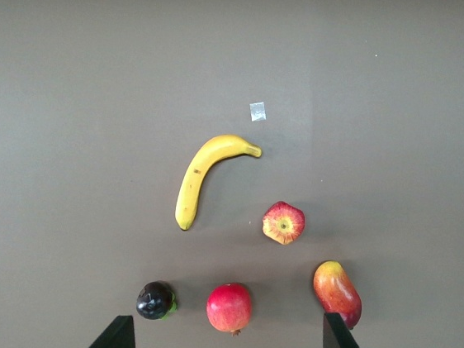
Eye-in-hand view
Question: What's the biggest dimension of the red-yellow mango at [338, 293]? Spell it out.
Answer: four inches

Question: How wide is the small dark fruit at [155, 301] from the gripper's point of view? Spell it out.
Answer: three inches

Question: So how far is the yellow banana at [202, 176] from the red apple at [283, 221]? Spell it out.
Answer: six inches

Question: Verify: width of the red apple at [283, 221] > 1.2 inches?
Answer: yes

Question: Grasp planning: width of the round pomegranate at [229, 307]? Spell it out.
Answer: three inches

